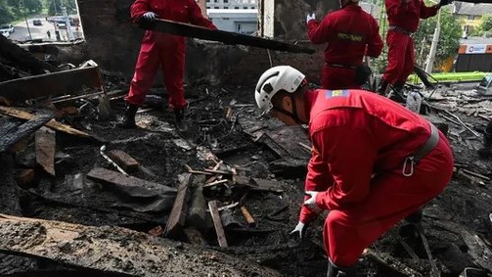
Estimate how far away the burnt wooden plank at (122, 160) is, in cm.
357.9
